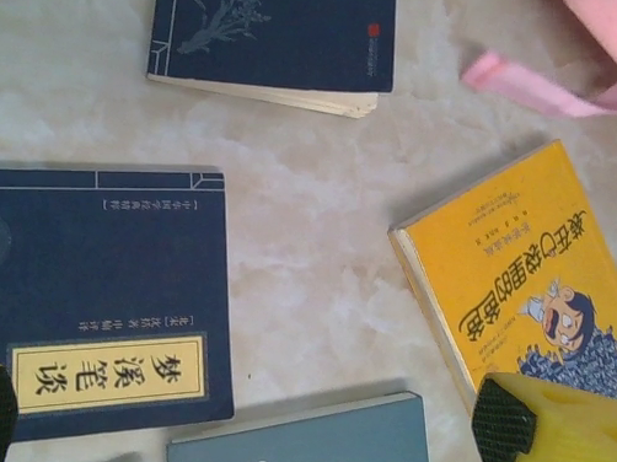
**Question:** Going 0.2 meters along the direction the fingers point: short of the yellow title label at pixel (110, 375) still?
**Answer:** No

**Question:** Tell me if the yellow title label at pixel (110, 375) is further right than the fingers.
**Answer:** No

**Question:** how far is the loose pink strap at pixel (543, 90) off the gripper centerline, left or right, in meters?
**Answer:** Right by 0.207 meters

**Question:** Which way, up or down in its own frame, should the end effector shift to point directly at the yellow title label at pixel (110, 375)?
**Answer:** Down

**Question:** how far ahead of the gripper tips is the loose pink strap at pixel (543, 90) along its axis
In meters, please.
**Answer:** 0.268 meters

